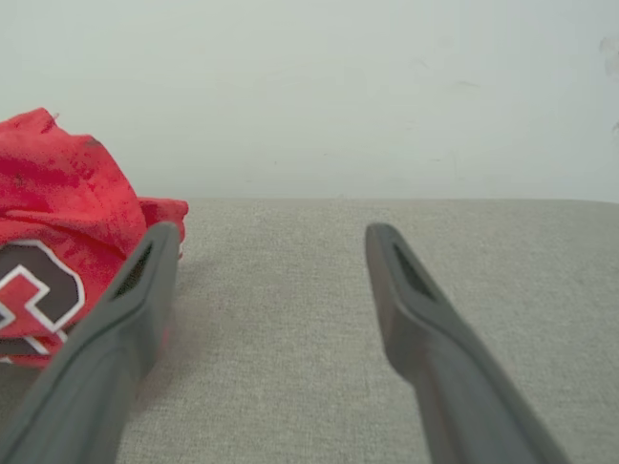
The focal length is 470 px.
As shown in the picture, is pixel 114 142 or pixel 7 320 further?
pixel 114 142

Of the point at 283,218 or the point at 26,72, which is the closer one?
the point at 283,218

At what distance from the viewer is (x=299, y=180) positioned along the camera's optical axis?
63.2cm

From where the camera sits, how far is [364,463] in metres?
0.23

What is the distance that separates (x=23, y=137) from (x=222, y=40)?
0.38 metres

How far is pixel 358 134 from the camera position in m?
0.59

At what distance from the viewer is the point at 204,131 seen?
0.60 m

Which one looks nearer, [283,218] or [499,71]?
[283,218]

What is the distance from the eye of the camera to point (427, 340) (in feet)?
0.26

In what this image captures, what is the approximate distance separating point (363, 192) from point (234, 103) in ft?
0.68

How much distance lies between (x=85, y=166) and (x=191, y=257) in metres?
0.16

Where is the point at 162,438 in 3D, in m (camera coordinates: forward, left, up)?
(0.233, 0.075, -0.105)

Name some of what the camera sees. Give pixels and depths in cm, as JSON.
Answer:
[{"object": "jersey T-shirt", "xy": [10, 195], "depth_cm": 19.7}]

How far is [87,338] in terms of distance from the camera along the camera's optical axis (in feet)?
0.24

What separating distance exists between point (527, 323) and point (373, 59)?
0.36 meters

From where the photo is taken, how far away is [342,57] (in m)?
0.54

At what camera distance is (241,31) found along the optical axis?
53.1 cm

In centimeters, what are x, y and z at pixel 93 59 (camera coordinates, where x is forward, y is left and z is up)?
(55.2, 27.3, 21.8)
